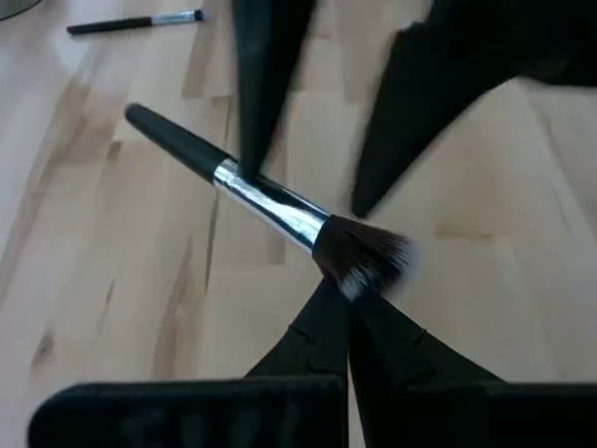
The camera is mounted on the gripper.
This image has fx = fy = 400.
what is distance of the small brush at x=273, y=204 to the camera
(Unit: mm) 118 mm.
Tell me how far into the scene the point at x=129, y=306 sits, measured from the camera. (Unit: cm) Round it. 22 cm.
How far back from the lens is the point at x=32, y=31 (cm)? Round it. 41 cm.
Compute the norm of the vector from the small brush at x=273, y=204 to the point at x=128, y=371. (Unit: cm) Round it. 14 cm.
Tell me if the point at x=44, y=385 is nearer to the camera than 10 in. Yep.
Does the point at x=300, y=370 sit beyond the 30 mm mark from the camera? Yep.
